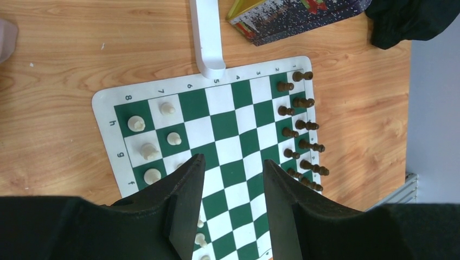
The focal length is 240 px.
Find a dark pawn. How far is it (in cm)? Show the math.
Pixel: (299, 76)
Edge pixels: (292, 76), (312, 76)
Size in the image = 312 - 292 = 20 px
True size ≈ 3.2 cm
Depth = focal length · true size / size in the image = 240 · 3.2 / 20 = 38.4 cm
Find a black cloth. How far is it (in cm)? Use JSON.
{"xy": [408, 19], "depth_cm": 42.5}
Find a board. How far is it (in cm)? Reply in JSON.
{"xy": [227, 122], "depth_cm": 33.3}
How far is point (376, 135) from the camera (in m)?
0.550
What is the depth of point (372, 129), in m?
0.535
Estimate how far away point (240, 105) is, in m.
0.340
